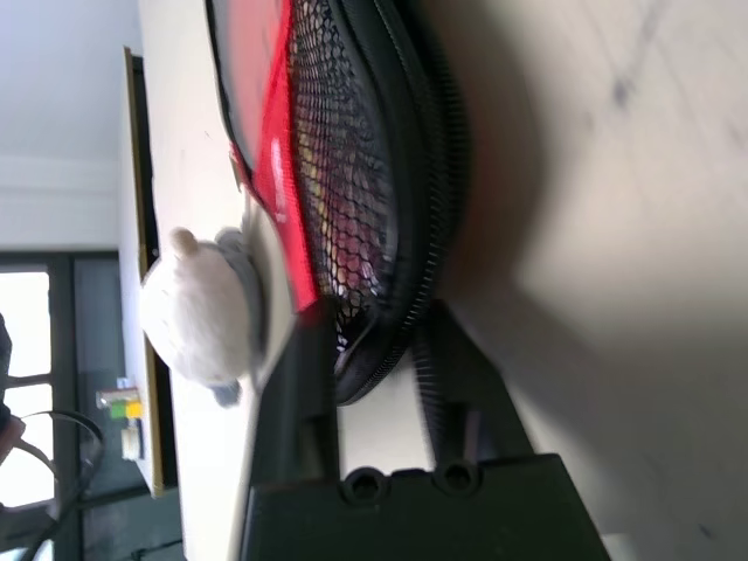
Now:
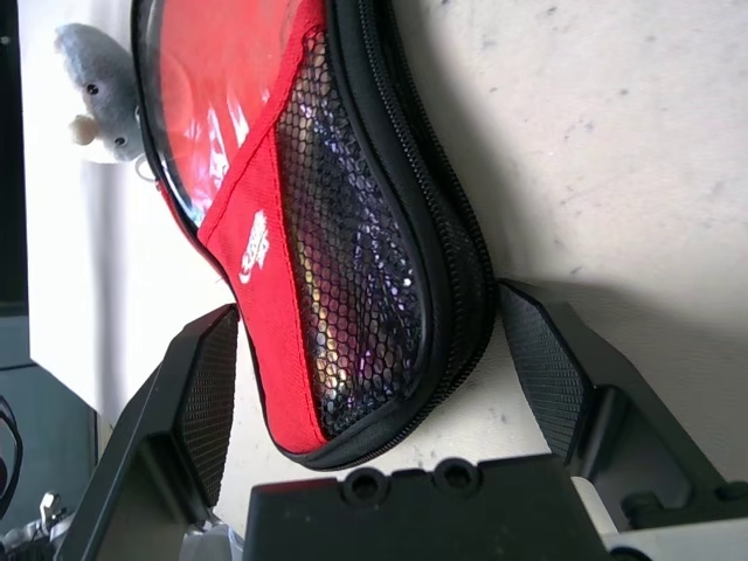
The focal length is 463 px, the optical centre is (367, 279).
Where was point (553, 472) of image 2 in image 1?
on the gripper
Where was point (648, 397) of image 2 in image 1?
on the gripper
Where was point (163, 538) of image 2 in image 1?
on the gripper
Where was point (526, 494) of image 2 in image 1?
on the gripper
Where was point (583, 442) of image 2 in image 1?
on the gripper
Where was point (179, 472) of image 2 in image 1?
on the gripper
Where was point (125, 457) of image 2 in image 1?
on the gripper
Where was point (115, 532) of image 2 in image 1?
on the gripper
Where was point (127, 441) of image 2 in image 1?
on the gripper
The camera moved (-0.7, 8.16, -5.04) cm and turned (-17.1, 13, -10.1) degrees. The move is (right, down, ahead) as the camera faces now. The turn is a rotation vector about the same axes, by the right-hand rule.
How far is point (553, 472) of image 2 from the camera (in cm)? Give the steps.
Same point in image 1: it moves with the camera, so can't triangulate
Depth by eye ≈ 6.5 cm
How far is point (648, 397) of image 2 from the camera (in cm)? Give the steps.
Same point in image 1: it moves with the camera, so can't triangulate
Depth by eye ≈ 7.9 cm
